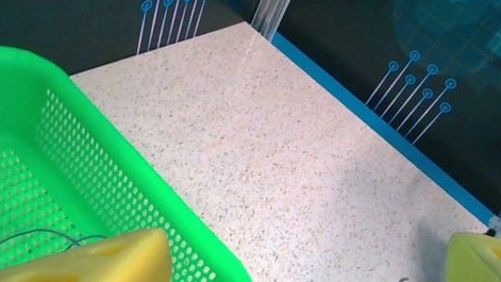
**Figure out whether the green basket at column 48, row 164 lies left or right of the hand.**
Left.

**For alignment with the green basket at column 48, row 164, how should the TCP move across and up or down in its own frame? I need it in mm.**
Left by 265 mm; down by 175 mm.

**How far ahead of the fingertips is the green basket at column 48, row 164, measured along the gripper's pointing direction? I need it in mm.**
~271 mm.

